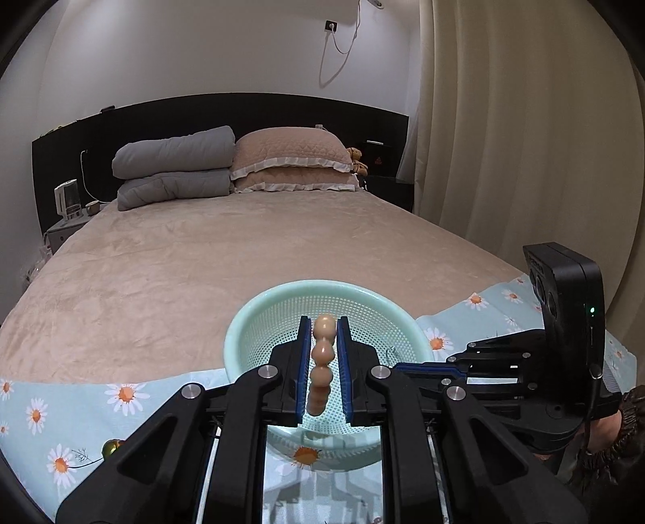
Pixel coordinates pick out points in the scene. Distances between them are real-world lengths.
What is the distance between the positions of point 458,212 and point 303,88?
1291 millimetres

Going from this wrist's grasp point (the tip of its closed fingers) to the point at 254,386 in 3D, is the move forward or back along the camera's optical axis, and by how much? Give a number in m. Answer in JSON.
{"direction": "back", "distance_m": 0.062}

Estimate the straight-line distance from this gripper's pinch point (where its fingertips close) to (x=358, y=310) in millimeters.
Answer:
192

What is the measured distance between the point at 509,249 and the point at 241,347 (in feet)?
4.389

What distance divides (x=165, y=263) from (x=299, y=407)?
545 millimetres

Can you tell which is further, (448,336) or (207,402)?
(448,336)

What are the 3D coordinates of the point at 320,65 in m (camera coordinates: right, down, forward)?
(-0.010, -1.376, 1.336)

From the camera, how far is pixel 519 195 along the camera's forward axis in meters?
0.916

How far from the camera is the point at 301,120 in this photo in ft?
4.753

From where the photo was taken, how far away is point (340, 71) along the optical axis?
1.400 metres

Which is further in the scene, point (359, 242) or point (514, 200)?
point (514, 200)

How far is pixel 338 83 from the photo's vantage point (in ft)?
4.727

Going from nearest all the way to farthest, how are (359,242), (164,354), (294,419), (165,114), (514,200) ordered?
(294,419)
(164,354)
(359,242)
(514,200)
(165,114)

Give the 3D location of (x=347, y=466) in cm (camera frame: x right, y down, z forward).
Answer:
(2.5, 19.5, 17.8)

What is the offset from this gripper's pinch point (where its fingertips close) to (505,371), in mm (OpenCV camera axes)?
(140, 48, 7)

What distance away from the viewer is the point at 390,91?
158.6cm

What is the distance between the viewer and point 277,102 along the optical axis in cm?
134.0

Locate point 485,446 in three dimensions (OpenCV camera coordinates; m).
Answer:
(0.045, 0.050, 0.042)

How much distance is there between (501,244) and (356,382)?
1.391m

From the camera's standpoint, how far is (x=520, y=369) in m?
0.128

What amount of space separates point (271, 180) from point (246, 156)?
0.182 m

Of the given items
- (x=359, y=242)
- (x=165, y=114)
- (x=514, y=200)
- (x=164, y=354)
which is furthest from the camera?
(x=165, y=114)

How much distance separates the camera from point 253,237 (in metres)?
0.646

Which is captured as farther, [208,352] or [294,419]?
[208,352]

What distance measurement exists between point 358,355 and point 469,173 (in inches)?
58.88

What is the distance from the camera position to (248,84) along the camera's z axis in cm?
123.8

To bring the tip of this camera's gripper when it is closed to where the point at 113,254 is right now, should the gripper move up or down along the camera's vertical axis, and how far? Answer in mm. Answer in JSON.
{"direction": "up", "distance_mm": 56}
